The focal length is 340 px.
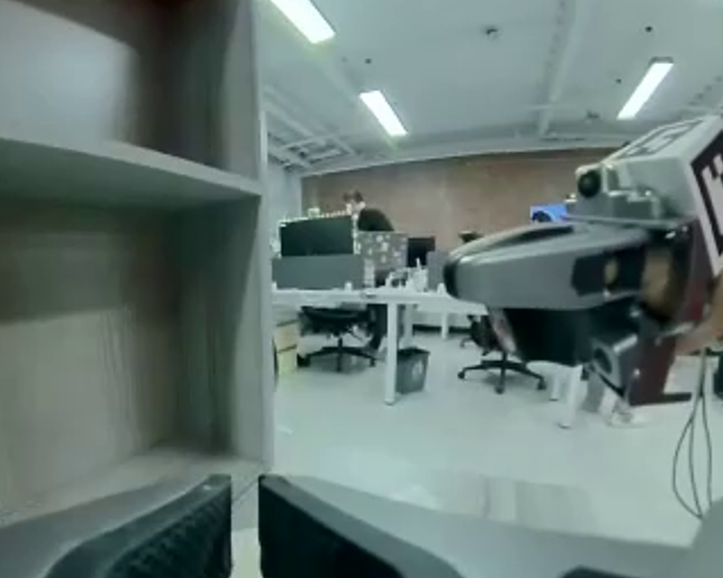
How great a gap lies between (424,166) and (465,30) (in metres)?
2.653

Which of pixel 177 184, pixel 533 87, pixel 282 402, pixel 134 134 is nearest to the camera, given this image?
pixel 177 184

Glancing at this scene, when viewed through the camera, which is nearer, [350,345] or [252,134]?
[252,134]

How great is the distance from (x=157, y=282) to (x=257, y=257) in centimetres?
12.6

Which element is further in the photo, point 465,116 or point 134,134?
point 465,116

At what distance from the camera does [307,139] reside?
4641 millimetres

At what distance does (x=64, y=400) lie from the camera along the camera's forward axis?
21.6 centimetres

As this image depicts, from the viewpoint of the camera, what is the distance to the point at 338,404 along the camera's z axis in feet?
8.290

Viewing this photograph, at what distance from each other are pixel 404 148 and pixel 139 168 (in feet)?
18.680

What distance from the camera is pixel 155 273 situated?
1.053 ft

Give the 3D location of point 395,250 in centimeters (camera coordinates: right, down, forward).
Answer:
(26.3, -29.3, 267.8)

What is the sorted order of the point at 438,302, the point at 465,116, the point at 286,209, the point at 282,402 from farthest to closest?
the point at 286,209 → the point at 465,116 → the point at 282,402 → the point at 438,302

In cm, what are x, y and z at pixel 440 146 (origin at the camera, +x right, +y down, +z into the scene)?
(129.0, -217.4, 525.5)

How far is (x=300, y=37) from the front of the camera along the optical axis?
254.4cm

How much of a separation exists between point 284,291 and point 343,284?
1.727 feet

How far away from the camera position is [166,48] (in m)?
0.319

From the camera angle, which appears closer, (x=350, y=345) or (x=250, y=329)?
(x=250, y=329)

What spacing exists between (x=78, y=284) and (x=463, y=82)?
4.439 metres

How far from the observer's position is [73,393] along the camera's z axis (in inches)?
8.86

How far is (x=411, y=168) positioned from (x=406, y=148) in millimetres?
333

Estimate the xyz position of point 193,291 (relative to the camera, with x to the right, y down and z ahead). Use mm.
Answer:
(-181, 2, 338)

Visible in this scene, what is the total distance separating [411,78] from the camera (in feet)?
11.719

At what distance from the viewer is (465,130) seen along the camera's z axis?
5.052m
